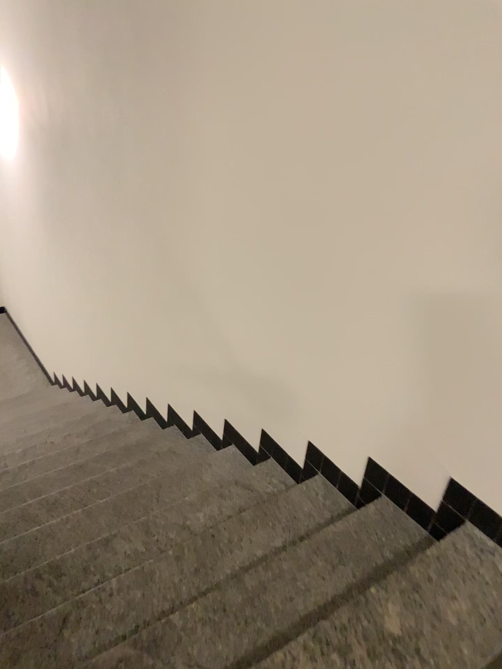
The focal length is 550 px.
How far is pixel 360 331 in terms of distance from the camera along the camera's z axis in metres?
1.94

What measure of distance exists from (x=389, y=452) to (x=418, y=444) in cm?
14

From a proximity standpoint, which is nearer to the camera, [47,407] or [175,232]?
[175,232]

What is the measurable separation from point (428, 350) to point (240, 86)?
1.26m

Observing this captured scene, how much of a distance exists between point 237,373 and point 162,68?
1484 mm

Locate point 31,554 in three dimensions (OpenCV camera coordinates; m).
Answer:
(-0.86, 0.89, 2.17)

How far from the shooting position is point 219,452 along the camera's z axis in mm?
2869

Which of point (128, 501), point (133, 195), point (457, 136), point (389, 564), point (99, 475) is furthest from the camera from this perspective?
point (133, 195)

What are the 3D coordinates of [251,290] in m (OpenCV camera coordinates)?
(0.00, -0.16, 2.44)

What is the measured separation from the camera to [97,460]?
120 inches

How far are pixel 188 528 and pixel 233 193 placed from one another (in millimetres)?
1371

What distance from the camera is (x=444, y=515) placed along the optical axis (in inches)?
70.2

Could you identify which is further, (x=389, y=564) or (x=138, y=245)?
(x=138, y=245)

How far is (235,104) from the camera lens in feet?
7.28

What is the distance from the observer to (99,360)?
4.28 metres

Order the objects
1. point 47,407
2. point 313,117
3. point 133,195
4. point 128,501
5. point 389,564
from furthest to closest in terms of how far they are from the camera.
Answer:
point 47,407 → point 133,195 → point 128,501 → point 313,117 → point 389,564

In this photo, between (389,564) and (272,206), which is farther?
(272,206)

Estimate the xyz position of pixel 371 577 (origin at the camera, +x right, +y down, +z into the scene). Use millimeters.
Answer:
(342, 707, 1565)

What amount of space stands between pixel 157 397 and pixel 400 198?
231 cm

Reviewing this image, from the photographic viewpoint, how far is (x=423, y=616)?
143cm

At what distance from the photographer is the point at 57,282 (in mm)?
4719

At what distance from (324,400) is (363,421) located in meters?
0.21

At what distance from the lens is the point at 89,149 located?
3531 millimetres
